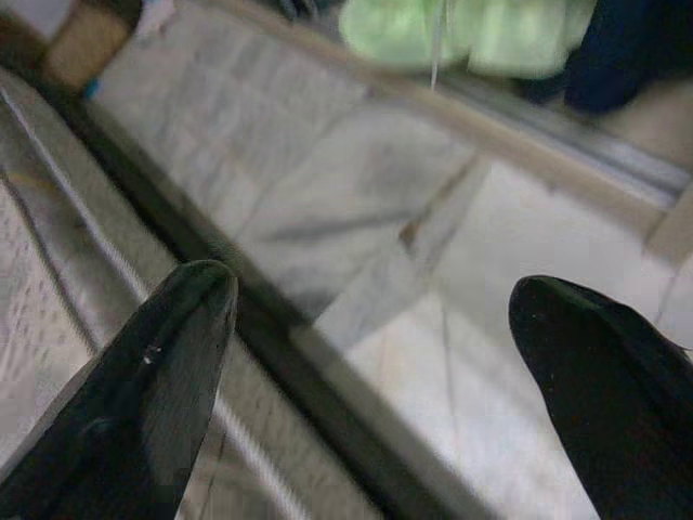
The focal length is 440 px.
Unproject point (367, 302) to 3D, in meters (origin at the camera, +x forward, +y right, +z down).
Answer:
(0.781, 0.031, 0.077)

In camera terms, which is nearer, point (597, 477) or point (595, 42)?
point (597, 477)

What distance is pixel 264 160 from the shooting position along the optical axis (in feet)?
3.216

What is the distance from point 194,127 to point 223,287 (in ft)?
3.758

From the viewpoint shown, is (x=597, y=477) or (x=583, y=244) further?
(x=583, y=244)

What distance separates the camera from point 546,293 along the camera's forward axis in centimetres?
9.0

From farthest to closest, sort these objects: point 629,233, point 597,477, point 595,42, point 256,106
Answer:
point 256,106 → point 629,233 → point 595,42 → point 597,477

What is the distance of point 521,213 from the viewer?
0.724 metres

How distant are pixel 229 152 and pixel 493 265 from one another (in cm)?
66.3

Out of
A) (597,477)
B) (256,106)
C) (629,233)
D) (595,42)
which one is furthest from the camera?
(256,106)

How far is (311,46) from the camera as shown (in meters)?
0.999

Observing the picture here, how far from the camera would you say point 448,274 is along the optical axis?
74.0 cm

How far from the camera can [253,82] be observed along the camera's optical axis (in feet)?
3.479

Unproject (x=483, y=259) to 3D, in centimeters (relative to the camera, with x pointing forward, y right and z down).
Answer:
(72.6, 21.9, 0.1)

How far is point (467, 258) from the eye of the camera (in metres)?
0.737

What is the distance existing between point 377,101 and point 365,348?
0.498 metres

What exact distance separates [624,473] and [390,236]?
29.16 inches

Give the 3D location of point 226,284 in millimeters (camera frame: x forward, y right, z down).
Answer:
(95, -26, 5)

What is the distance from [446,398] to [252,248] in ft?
1.609

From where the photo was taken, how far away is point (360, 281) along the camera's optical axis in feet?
2.620

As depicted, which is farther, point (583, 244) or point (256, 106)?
point (256, 106)

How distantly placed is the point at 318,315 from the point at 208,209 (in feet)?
1.305

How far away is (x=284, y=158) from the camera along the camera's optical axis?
95.6 centimetres
